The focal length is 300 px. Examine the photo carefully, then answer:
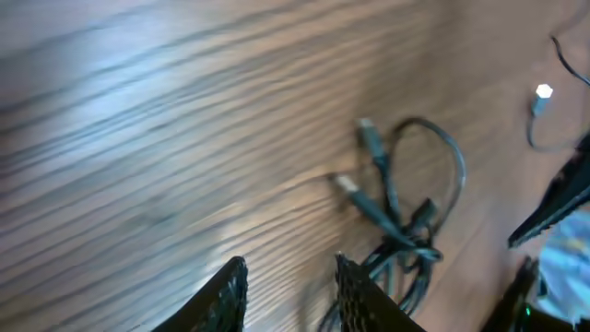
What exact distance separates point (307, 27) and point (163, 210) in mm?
117

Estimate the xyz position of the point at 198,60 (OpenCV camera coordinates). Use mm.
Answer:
(-41, -45, 126)

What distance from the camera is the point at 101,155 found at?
0.109 m

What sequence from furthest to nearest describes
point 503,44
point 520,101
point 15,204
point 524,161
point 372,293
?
point 524,161
point 520,101
point 503,44
point 15,204
point 372,293

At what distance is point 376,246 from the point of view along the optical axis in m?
0.233

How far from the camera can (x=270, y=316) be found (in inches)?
6.82

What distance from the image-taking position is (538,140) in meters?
0.509

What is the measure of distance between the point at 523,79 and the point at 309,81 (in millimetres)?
397

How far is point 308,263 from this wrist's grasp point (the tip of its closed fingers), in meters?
0.096

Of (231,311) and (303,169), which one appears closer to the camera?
(231,311)

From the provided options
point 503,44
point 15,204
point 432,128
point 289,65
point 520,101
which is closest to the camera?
point 15,204

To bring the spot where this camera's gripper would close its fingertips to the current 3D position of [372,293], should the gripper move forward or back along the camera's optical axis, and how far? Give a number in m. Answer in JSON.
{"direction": "back", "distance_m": 0.027}

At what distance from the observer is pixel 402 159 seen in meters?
0.239

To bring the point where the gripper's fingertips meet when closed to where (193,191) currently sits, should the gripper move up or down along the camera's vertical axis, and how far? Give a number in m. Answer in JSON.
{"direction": "up", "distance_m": 0.023}

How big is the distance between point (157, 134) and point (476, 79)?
0.320m

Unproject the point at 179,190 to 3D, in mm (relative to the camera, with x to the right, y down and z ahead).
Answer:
(-50, 10, 129)

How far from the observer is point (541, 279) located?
0.572 m

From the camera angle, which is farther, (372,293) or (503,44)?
(503,44)

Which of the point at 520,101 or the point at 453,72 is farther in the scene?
the point at 520,101

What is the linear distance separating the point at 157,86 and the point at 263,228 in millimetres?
86

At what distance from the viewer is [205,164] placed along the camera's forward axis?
135mm

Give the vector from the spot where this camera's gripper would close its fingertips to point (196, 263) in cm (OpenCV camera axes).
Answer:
(-4.5, 1.1, 4.4)

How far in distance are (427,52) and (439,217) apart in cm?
15.9

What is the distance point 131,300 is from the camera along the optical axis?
0.122 meters

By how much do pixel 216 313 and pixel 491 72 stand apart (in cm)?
38.7

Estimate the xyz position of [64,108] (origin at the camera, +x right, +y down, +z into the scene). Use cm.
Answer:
(-7.8, -2.0, 10.0)

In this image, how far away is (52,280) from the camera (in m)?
0.104
